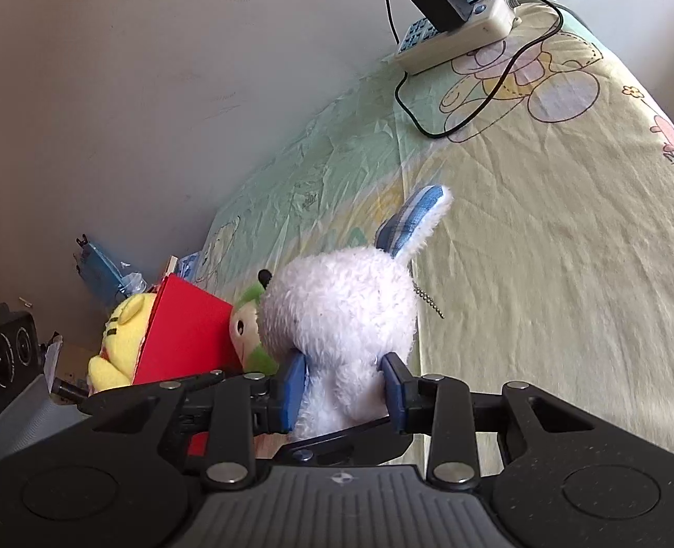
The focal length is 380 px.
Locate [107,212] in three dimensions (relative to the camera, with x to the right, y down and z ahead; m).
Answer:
(-0.626, -0.163, 0.913)

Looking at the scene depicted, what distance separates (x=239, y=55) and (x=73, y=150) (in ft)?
1.65

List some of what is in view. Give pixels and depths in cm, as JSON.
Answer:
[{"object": "green plush", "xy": [246, 328], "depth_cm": 30.2}, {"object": "yellow plush", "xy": [118, 343], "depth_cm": 30.4}, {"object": "red box", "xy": [182, 333], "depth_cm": 33.8}]

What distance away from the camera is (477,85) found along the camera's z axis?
0.33 meters

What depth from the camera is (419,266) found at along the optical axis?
0.950ft

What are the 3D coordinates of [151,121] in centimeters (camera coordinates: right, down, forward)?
(-37.8, -30.6, 67.6)

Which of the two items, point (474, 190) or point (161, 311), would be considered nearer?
point (474, 190)

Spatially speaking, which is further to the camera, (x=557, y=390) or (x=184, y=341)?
(x=184, y=341)

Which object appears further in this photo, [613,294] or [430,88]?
[430,88]

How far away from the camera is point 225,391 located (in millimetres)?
88

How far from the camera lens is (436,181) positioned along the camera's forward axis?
322mm

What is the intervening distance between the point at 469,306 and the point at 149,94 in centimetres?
69.2

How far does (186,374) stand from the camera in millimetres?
328

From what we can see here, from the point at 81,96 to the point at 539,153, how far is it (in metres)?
0.82

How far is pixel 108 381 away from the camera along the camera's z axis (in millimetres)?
283

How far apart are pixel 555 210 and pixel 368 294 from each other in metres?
0.15

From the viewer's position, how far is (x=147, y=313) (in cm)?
32.9

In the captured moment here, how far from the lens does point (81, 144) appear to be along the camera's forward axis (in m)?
0.72
